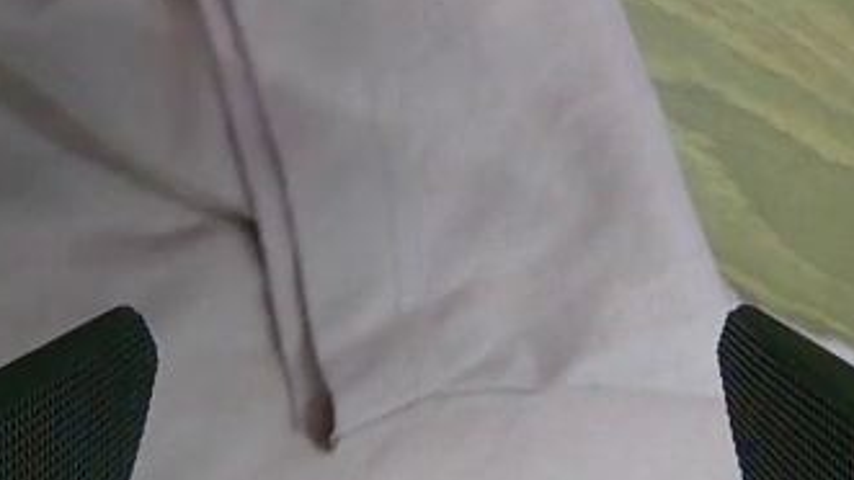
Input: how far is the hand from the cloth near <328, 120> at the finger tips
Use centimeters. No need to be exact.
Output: 6 cm.
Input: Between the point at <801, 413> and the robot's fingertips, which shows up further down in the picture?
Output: The point at <801, 413>.
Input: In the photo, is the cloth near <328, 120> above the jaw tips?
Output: Yes.
